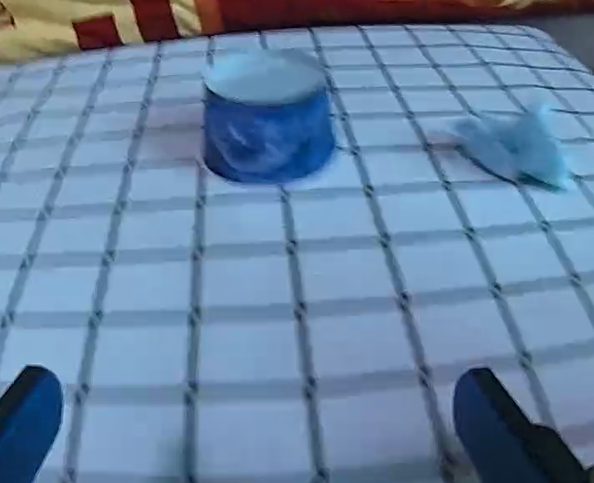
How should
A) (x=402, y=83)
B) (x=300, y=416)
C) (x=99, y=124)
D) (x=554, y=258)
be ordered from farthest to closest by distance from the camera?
(x=402, y=83) > (x=99, y=124) > (x=554, y=258) > (x=300, y=416)

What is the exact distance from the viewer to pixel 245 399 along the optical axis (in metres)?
0.187

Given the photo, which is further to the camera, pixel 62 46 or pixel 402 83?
pixel 62 46

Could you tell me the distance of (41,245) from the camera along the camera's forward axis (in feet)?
0.806

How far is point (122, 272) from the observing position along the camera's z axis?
0.767 feet

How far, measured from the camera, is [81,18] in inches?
16.98

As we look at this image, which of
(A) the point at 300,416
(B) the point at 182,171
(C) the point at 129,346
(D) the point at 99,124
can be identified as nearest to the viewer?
(A) the point at 300,416

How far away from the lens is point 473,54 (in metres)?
0.408

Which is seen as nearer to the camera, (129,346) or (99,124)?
(129,346)

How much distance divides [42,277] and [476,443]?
211 mm

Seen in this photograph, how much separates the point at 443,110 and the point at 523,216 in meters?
0.113

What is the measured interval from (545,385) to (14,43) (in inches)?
20.53

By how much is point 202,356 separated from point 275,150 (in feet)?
0.382

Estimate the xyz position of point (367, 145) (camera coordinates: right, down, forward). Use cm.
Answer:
(4.4, -5.8, 30.7)

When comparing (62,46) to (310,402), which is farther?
(62,46)

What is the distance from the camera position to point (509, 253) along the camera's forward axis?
0.239 m

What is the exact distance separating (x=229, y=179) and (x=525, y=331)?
17.4cm

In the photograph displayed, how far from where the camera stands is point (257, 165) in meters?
0.269

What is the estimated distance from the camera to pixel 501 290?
0.730 ft

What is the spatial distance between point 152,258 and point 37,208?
0.087 meters

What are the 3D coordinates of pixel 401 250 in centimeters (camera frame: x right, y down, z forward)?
(5.0, 0.5, 24.2)

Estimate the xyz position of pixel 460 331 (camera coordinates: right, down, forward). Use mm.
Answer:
(70, 38, 207)

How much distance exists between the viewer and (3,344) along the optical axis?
199mm
